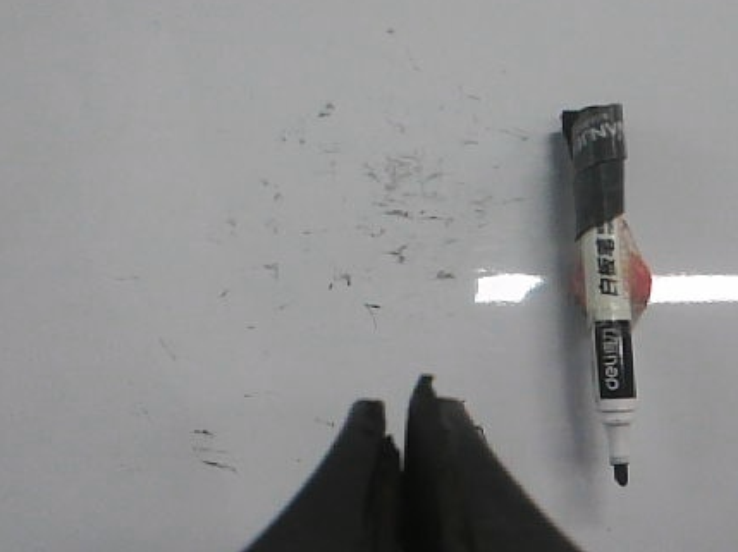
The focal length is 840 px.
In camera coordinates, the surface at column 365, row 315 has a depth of 327mm.
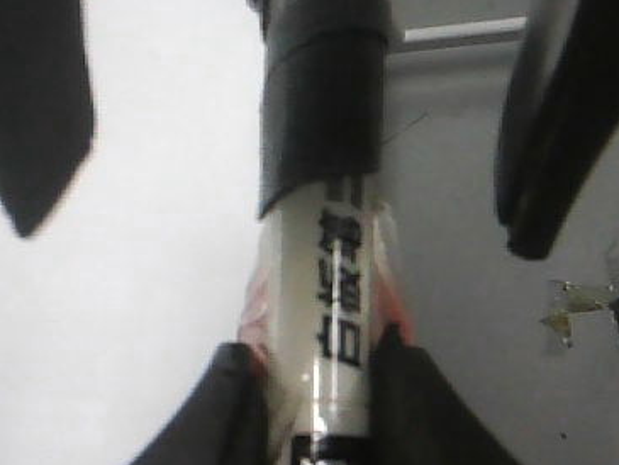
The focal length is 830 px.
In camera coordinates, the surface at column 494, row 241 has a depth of 1155mm.
